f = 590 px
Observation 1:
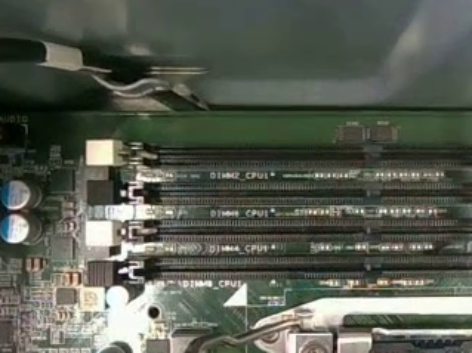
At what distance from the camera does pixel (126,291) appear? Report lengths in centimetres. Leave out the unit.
16.2

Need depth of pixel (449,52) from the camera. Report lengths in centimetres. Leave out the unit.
11.3

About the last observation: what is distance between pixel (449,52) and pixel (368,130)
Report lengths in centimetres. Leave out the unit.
5.3

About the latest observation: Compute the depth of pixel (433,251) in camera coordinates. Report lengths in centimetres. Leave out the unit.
16.1

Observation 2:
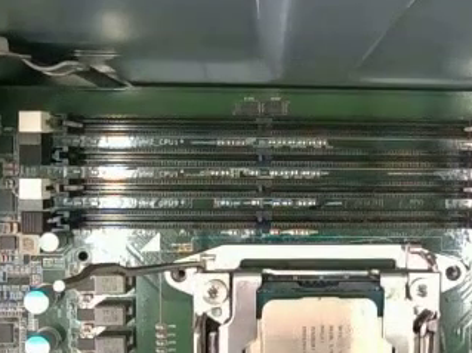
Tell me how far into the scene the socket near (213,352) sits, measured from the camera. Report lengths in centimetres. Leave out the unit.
19.9

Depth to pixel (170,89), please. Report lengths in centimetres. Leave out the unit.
20.2

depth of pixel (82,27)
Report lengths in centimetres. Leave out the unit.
14.3

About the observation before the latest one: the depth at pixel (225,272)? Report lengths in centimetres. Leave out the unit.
16.7

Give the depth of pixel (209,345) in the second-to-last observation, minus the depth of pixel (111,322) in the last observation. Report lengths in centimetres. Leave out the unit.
-3.6

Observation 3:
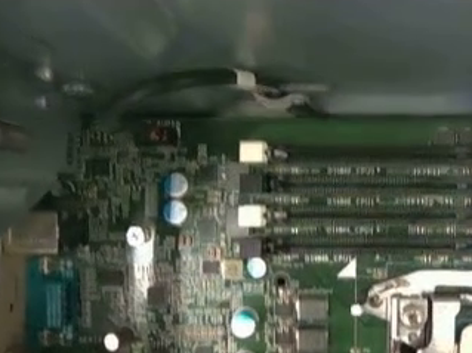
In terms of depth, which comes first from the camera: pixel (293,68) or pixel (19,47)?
pixel (19,47)

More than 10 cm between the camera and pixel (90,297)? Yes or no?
Yes.

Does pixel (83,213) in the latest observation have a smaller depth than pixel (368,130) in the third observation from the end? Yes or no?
No.

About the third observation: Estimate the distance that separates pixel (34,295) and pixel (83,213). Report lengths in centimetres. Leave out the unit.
3.1

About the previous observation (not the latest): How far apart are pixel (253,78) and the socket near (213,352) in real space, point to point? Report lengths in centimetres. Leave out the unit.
9.3

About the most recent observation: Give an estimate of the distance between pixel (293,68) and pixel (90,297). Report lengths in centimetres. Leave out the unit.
11.3

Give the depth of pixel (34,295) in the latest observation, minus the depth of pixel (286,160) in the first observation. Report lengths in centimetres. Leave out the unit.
3.7

